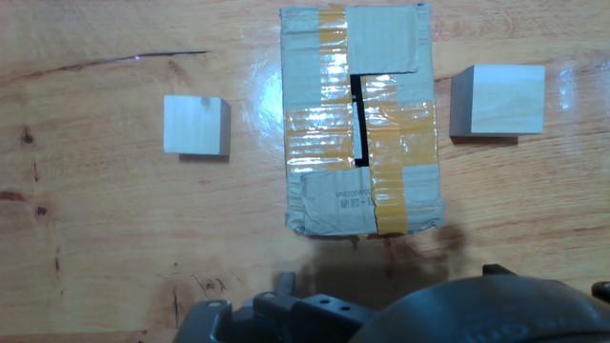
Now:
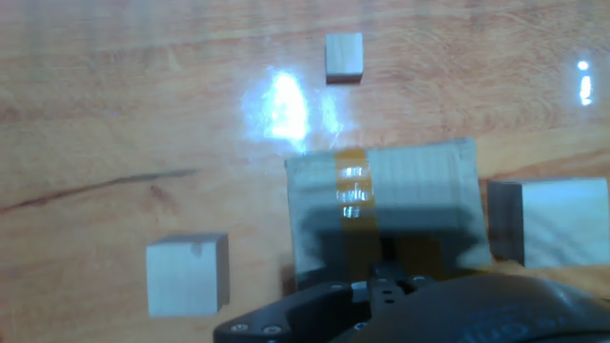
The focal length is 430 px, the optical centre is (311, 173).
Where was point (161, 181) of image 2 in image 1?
[177, 58]
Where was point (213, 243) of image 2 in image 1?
[219, 98]
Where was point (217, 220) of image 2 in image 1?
[223, 94]
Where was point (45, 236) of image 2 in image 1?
[79, 96]
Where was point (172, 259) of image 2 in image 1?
[184, 109]
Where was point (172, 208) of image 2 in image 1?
[186, 81]
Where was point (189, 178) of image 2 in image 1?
[201, 57]
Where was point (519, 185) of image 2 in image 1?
[472, 66]
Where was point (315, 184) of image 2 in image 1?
[302, 30]
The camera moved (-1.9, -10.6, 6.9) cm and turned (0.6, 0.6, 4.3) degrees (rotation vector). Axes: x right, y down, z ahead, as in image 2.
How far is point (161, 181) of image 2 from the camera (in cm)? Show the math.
Match in image 1: (177, 58)
Lens distortion: small
Without the rotation = (177, 58) rotated by (-0.6, -0.6, -4.3) degrees = (164, 73)
Disparity in y = 73 − 181 = -108 px
Pixels from centre = 73 − 173 = -100 px
Depth = (focal length × move down − pixels from centre × move ahead) ÷ disparity = (430 × (-10.6) − (-100) × 6.9) ÷ (-108) = (-4558 − (-690)) ÷ (-108) = -3868 ÷ (-108) = 35.8 cm
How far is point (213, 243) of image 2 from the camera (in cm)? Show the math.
Match in image 1: (219, 98)
Lens distortion: small
Without the rotation = (219, 98) rotated by (-0.6, -0.6, -4.3) degrees = (209, 110)
Disparity in y = 110 − 243 = -133 px
Pixels from centre = 110 − 173 = -63 px
Depth = (focal length × move down − pixels from centre × move ahead) ÷ disparity = (430 × (-10.6) − (-63) × 6.9) ÷ (-133) = (-4558 − (-434.7)) ÷ (-133) = -4123.3 ÷ (-133) = 31.0 cm
